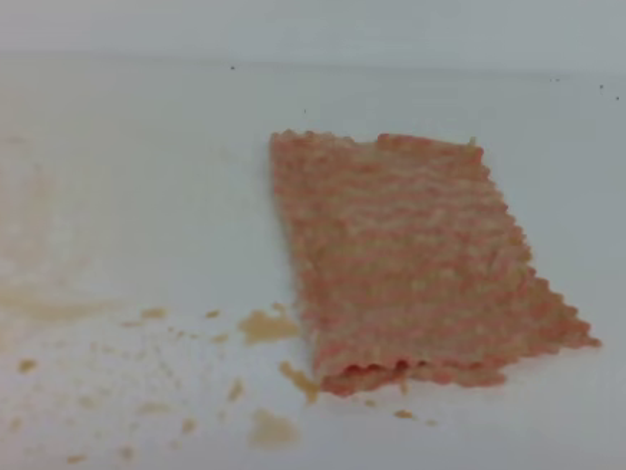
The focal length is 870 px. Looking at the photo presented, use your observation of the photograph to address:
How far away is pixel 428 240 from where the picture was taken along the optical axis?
416mm

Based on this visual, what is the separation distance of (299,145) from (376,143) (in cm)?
4.4

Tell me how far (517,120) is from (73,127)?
0.850 ft

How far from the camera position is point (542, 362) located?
35.6 centimetres

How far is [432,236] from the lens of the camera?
0.419m

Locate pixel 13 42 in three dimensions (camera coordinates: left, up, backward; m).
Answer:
(0.197, 0.127, -0.595)

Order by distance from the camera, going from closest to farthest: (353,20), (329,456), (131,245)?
(329,456) < (131,245) < (353,20)

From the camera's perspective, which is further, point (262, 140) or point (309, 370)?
point (262, 140)

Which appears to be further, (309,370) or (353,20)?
(353,20)

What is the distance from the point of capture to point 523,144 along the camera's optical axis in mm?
500

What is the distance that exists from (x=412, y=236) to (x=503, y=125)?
0.441 ft

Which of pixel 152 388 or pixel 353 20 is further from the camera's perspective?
pixel 353 20

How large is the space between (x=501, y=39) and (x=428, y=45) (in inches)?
1.87

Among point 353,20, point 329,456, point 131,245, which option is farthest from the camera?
point 353,20

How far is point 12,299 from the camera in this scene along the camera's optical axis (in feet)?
1.266

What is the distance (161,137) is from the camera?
50.0 cm

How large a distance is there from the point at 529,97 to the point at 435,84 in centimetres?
5.9

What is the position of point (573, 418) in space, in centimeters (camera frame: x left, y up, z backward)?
(-10.1, -7.1, -33.3)

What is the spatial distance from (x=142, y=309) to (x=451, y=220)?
155mm

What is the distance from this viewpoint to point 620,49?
56.7 centimetres

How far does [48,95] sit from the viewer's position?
0.538m

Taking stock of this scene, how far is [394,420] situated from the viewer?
0.331 metres

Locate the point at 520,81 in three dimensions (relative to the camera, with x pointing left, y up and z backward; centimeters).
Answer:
(-13.4, 9.9, -56.4)
